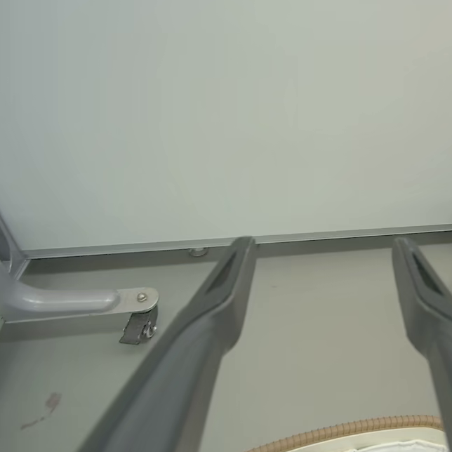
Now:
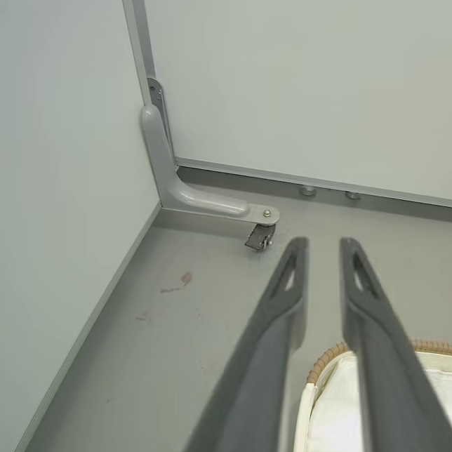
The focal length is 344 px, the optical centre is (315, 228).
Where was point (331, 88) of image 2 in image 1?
[184, 144]
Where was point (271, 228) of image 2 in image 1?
[152, 312]
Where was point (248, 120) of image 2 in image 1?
[98, 194]
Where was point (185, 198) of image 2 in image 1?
[32, 305]
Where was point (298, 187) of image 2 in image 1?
[185, 251]
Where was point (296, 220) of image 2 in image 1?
[186, 289]
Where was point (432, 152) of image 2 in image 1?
[314, 190]
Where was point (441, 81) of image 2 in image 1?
[301, 119]
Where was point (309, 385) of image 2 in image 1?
out of view
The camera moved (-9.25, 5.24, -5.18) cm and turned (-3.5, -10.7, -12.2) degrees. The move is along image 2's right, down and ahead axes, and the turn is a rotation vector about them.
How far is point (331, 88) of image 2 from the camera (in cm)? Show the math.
In image 1: (184, 144)
Lens distortion: small
Without the rotation = (184, 144) rotated by (3.5, 10.7, 12.2) degrees = (273, 107)
Disparity in x = 273 − 331 = -58 px
Pixels from centre = 273 − 315 = -42 px
Depth = (focal length × move right − pixels from centre × move ahead) / disparity = (344 × (-9.25) − (-42) × (-5.18)) / (-58) = (-3182 − 217.56) / (-58) = -3399.56 / (-58) = 58.6 cm
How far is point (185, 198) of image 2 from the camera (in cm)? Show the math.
In image 1: (32, 305)
Lens distortion: too large to triangulate
Depth ≈ 59.0 cm
